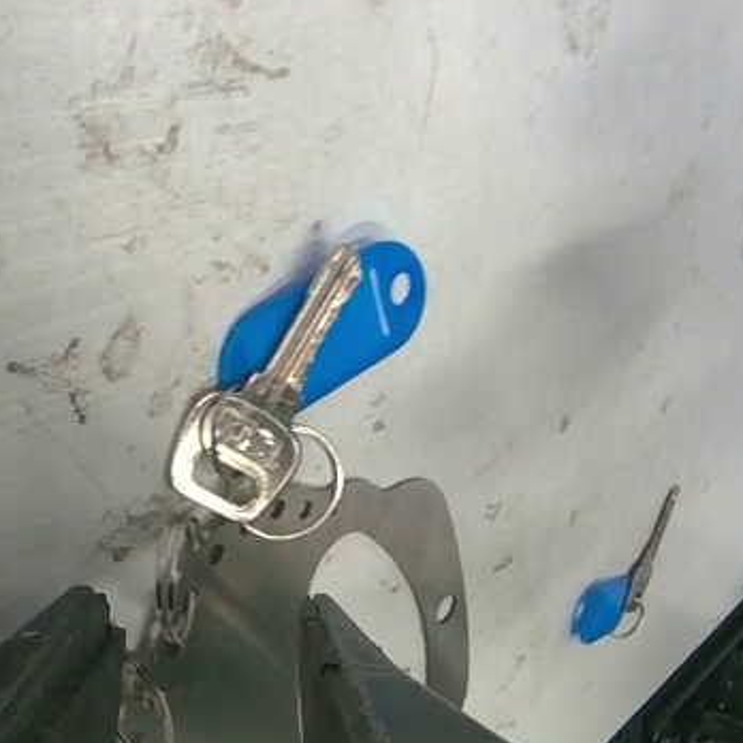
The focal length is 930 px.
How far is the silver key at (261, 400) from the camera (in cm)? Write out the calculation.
Actual size ≈ 5.3 cm
Edge pixels: (207, 508), (337, 249)
Apparent size = sqrt((337 - 207)^2 + (508 - 249)^2) = 290 px
Distance = focal length * actual size / apparent size = 930 * 5.3 / 290 = 17.0 cm
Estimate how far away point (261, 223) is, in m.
0.158
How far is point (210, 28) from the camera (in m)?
0.136
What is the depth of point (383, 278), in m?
0.177
